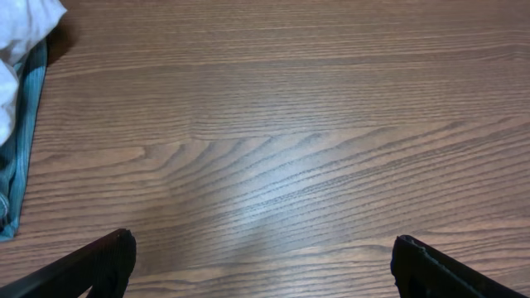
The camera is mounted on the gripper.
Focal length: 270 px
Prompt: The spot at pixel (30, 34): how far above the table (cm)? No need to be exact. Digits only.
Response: 5

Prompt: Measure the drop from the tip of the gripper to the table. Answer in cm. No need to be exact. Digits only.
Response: 18

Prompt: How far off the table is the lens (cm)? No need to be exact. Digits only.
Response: 28

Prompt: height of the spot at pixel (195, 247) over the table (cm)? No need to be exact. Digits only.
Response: 0

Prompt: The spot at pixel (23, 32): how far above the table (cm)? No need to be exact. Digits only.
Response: 5

